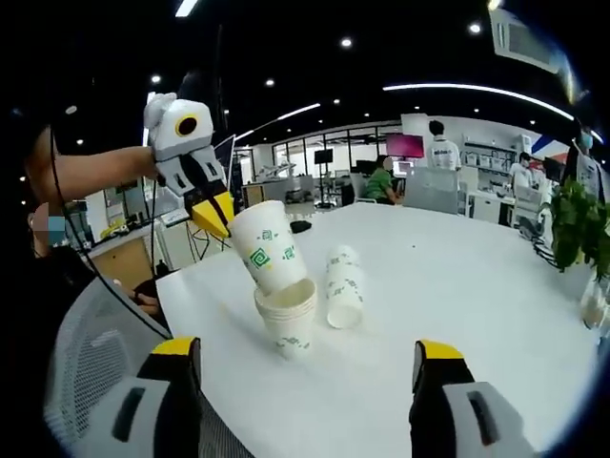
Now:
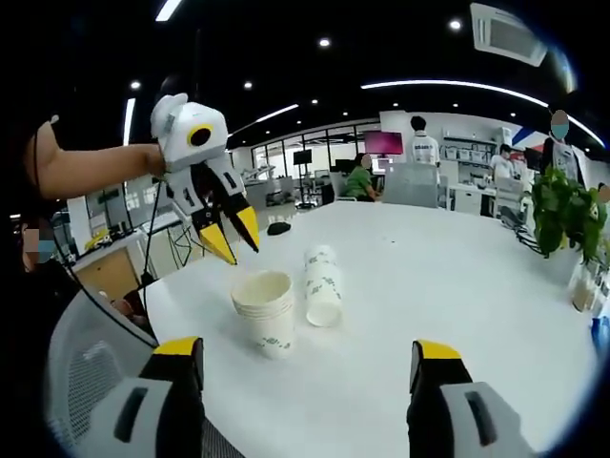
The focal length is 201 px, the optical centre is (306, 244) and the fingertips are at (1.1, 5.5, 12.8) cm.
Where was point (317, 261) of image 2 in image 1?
[340, 263]
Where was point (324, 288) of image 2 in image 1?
[346, 290]
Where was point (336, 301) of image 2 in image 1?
[358, 304]
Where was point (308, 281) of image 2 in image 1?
[330, 282]
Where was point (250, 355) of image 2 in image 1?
[267, 354]
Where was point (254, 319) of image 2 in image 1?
[273, 318]
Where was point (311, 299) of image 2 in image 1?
[332, 300]
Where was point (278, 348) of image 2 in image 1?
[298, 348]
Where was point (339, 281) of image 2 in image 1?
[361, 283]
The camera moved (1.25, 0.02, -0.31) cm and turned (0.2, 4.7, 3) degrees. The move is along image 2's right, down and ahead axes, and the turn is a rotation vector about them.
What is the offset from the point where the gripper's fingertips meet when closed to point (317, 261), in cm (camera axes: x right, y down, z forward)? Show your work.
Same point in image 1: (340, 263)
Lens distortion: small
With the camera's turn undone = (340, 263) rotated by (-0.2, -4.7, -3) degrees = (324, 262)
Parallax in x = 324 - 317 = 7 px, too small to triangulate
Estimated depth ~ 37.9 cm
Right of the camera = (x - centre x) * depth / focal length = (317 - 306) * 37.9 / 201 = 2.1 cm
Down from the camera = (y - centre y) * depth / focal length = (261 - 244) * 37.9 / 201 = 3.2 cm
Offset = (right, down, depth) - fingertips = (2.1, 3.2, 37.9) - (1.1, 5.5, 12.8) = (1.0, -2.3, 25.1) cm
Between the fingers? no
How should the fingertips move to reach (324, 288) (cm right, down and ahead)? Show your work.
Same point in image 1: (346, 290)
Lens distortion: small
With the camera's turn undone = (346, 290) rotated by (-0.2, -4.7, -3) degrees = (331, 288)
Parallax in x = 331 - 324 = 7 px, too small to triangulate
Estimated depth ~ 29.4 cm
Right of the camera = (x - centre x) * depth / focal length = (324 - 306) * 29.4 / 201 = 2.6 cm
Down from the camera = (y - centre y) * depth / focal length = (288 - 244) * 29.4 / 201 = 6.4 cm
Offset = (right, down, depth) - fingertips = (2.6, 6.4, 29.4) - (1.1, 5.5, 12.8) = (1.5, 0.9, 16.6) cm
Between the fingers? no
